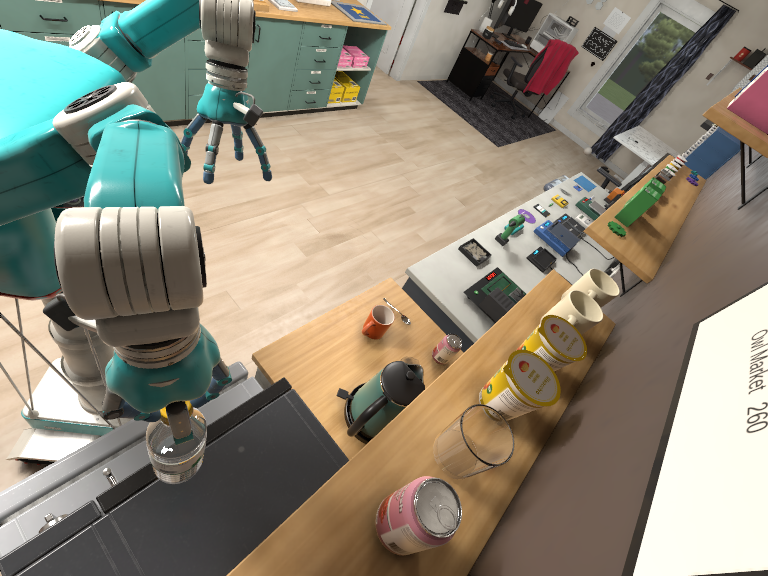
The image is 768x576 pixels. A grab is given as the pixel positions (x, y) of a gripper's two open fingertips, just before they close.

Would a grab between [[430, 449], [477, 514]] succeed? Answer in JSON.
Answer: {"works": false, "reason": "misses"}

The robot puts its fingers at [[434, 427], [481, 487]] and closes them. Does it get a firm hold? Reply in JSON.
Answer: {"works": false, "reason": "slips"}

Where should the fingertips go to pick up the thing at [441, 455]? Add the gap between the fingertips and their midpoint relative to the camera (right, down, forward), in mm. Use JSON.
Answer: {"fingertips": [[457, 410], [495, 473]], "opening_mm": 90, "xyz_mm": [126, 209, 520]}

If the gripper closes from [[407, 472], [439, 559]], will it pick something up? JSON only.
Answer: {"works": true}

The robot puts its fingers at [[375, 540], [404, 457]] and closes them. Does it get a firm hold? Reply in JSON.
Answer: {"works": false, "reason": "slips"}

